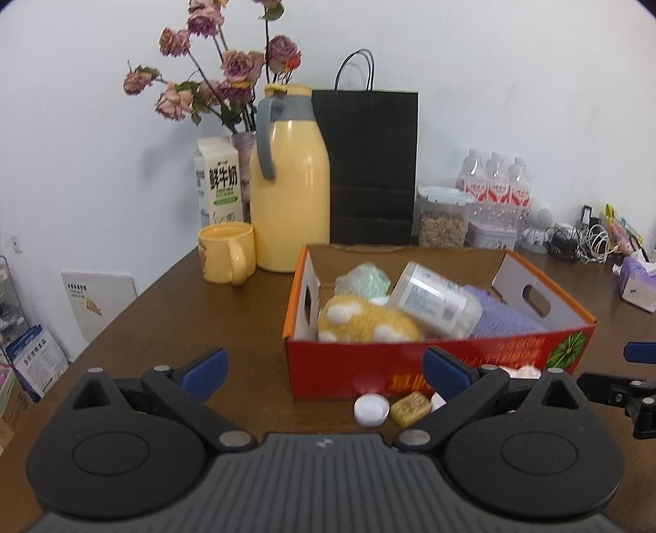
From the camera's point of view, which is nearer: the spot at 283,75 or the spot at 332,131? spot at 283,75
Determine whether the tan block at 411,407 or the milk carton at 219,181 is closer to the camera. tan block
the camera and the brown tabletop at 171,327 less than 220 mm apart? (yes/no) No.
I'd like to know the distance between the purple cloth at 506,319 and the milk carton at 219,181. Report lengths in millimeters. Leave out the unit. 521
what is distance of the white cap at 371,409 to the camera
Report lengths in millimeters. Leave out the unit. 238
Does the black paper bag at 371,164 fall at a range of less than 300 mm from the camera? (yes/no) No.
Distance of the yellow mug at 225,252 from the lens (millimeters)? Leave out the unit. 448
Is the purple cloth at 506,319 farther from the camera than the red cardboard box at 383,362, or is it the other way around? purple cloth
